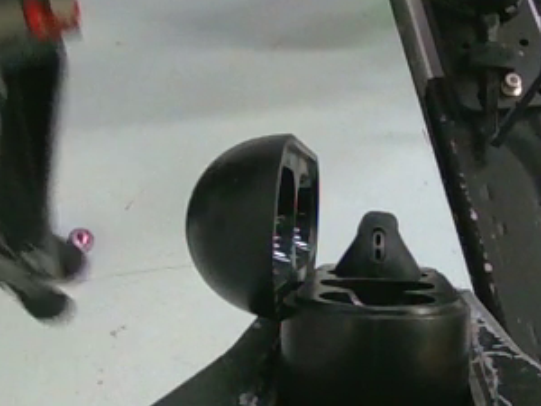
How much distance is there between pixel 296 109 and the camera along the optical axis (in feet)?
1.519

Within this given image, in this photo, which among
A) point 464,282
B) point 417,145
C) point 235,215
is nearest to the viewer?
point 235,215

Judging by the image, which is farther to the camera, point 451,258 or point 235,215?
point 451,258

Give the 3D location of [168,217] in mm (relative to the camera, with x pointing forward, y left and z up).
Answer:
(425, 52, -8)

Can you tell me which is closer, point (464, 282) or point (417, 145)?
point (464, 282)

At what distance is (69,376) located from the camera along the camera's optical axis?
38.2cm

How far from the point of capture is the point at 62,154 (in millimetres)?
443

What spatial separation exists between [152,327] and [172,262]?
0.118 feet

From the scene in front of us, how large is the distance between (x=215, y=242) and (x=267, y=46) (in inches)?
15.68

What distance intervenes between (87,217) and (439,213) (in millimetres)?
189

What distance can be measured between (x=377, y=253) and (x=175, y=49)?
0.392m

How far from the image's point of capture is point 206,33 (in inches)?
19.30

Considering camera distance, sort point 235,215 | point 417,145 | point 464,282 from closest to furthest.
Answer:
point 235,215 < point 464,282 < point 417,145

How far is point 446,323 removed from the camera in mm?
92

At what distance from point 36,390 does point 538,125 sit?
1.021ft

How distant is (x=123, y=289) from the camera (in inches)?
15.91

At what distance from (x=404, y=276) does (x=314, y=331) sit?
0.022m

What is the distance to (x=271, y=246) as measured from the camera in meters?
0.098

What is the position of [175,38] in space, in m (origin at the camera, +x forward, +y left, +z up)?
(0.487, 0.055, 0.100)

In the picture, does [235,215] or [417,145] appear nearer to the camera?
[235,215]

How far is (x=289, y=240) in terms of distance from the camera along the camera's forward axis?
0.104 metres

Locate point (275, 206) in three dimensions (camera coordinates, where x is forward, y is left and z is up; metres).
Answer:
(0.101, -0.001, 0.000)

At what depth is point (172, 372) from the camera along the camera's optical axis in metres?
0.383
